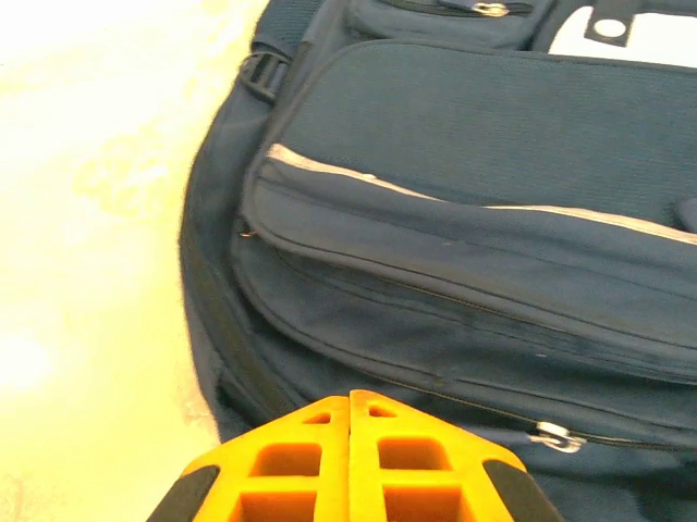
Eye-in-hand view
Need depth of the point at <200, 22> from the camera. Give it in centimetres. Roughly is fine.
36 centimetres

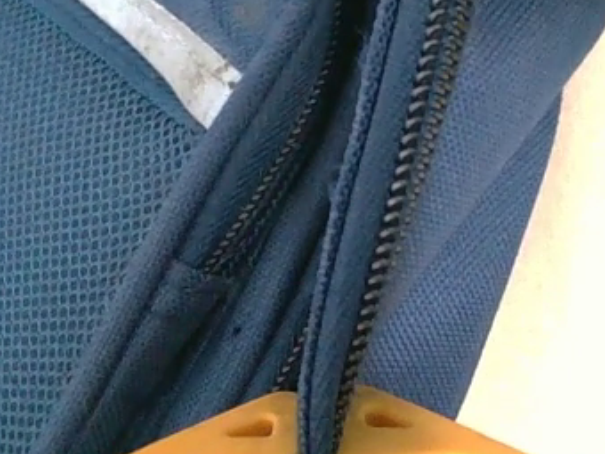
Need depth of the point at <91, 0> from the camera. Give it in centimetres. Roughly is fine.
14 centimetres

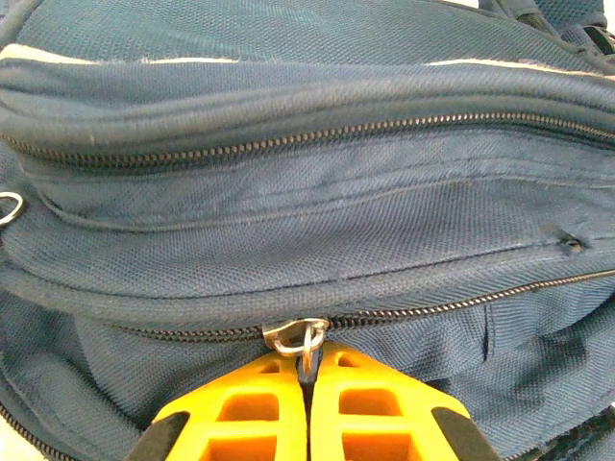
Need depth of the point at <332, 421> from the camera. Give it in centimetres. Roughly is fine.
6 centimetres

